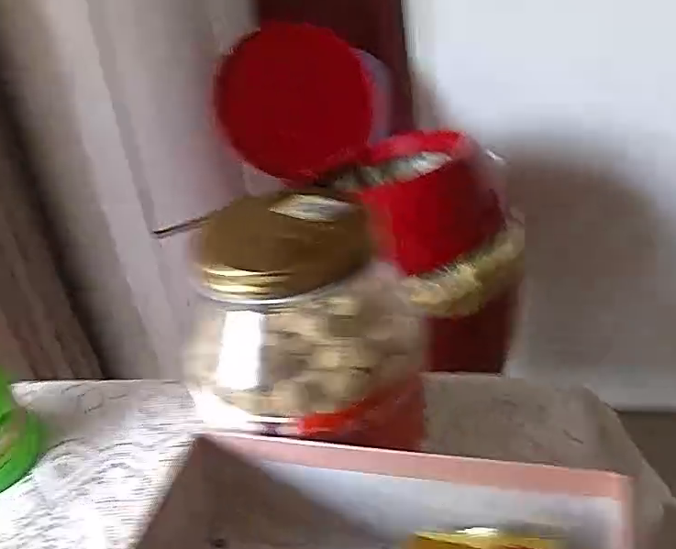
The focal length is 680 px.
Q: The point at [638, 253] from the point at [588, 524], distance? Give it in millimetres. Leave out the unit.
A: 761
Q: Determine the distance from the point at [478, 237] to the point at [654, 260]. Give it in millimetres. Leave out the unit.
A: 448
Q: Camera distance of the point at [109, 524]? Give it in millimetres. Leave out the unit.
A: 341
